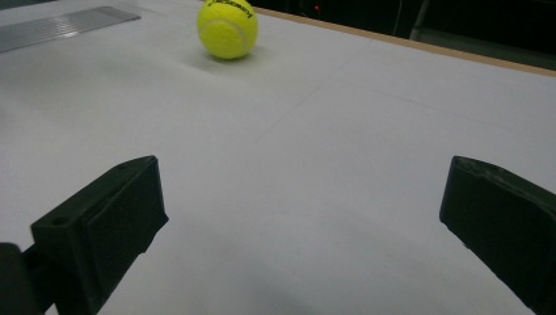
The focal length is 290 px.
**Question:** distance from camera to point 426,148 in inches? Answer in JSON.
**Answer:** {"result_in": 8.5}

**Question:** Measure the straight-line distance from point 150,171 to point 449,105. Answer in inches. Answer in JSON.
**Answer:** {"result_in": 10.9}

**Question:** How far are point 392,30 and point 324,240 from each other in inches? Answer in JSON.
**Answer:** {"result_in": 63.9}

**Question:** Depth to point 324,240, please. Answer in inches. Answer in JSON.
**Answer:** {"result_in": 6.0}

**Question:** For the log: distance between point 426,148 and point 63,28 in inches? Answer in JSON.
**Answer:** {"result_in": 18.3}

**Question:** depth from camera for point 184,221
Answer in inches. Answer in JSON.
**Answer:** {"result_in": 6.2}

